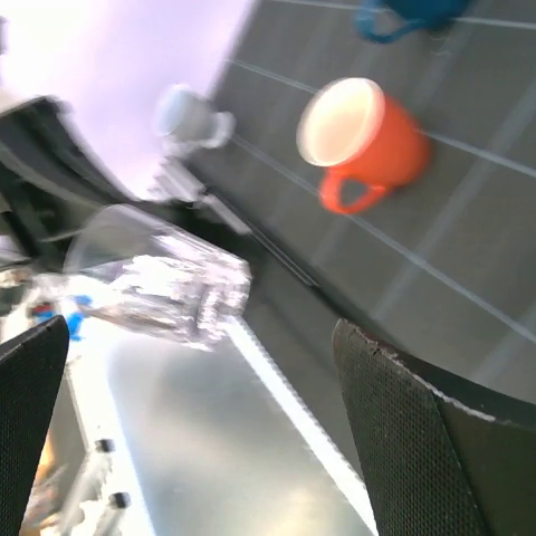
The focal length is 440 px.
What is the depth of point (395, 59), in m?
0.480
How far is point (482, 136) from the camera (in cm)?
38.6
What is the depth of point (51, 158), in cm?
25.5
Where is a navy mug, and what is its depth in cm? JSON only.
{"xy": [419, 16], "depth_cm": 41.7}
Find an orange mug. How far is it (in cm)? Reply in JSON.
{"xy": [359, 147], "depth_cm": 36.9}
